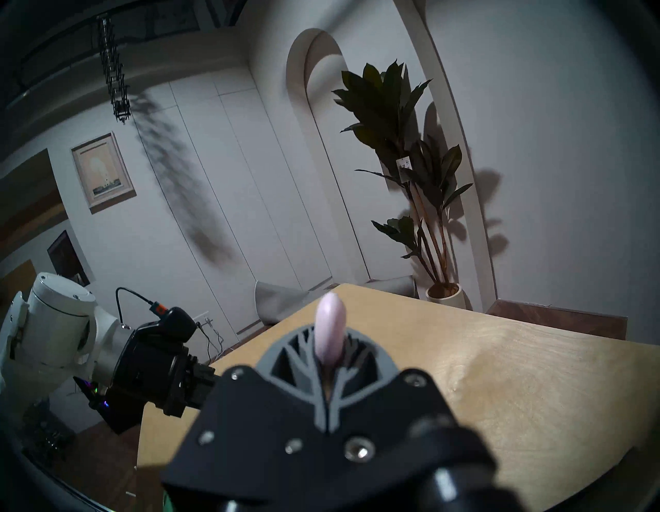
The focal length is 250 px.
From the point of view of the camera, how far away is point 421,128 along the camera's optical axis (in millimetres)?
1281

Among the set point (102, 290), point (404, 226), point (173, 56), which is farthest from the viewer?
point (173, 56)

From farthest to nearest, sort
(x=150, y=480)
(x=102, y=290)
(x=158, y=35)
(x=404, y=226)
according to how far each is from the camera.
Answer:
1. (x=158, y=35)
2. (x=102, y=290)
3. (x=404, y=226)
4. (x=150, y=480)

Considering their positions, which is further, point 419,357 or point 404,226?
point 404,226

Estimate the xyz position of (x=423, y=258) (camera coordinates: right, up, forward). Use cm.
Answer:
(57.2, -1.4, 146.5)

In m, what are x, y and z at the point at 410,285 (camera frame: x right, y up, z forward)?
(0.629, -0.221, 1.869)

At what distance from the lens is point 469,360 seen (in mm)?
320

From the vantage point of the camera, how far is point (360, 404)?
6.8 centimetres

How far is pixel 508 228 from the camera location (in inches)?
52.04

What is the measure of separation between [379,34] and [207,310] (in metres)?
2.42

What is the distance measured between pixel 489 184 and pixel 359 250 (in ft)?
4.66

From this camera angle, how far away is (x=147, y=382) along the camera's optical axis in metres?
0.24

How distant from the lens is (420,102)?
47.75 inches

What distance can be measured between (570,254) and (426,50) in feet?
4.22

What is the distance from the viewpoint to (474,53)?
3.391ft

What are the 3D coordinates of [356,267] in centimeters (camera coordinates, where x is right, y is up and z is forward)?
(30.6, -11.6, 254.2)

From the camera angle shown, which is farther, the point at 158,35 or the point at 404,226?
the point at 158,35

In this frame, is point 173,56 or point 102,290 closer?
point 102,290

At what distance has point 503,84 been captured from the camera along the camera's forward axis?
1005mm

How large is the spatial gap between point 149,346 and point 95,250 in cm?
226.0

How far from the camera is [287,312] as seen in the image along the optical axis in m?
2.36

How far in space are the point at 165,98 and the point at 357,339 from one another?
108.07 inches

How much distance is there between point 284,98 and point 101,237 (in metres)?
1.95
